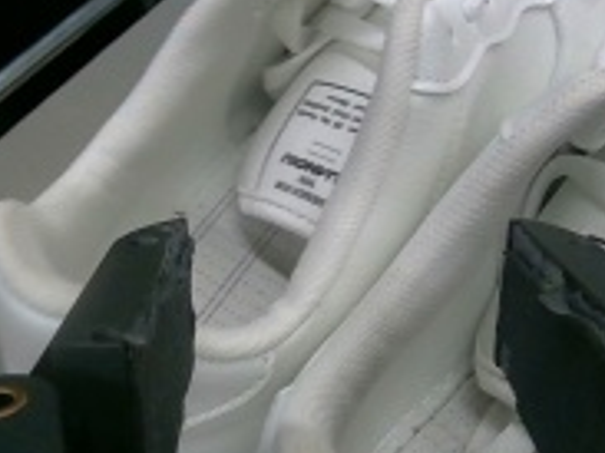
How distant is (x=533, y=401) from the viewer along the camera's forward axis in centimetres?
9.1

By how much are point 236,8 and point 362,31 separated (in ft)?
0.15

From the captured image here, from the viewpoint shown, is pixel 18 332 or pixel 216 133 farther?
pixel 216 133

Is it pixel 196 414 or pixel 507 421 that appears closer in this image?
pixel 196 414

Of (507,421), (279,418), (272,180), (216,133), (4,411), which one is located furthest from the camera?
(216,133)

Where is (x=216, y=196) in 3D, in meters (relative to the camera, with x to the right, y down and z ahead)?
(-0.027, -0.009, 0.227)

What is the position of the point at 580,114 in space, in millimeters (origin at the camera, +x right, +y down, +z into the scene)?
(56, -23, 146)

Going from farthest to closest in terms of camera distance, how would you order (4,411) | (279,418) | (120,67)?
1. (120,67)
2. (279,418)
3. (4,411)

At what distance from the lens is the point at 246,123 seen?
0.23m

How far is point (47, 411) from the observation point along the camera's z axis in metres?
0.07

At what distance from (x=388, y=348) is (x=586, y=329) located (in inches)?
2.61

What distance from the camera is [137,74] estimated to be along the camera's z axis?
1.066ft

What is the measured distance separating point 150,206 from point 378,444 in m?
0.09

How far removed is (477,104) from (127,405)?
4.74 inches

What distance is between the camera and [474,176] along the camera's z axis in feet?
0.47

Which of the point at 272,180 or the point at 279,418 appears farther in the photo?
the point at 272,180

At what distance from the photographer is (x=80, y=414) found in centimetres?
7.1

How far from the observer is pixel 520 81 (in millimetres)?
187

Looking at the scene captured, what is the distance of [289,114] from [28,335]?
0.11 meters

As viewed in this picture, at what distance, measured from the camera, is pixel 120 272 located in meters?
0.09

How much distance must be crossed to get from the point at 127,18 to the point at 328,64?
0.614 feet

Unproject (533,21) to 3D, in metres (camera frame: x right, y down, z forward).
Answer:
(0.062, -0.055, 0.194)

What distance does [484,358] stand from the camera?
177 mm
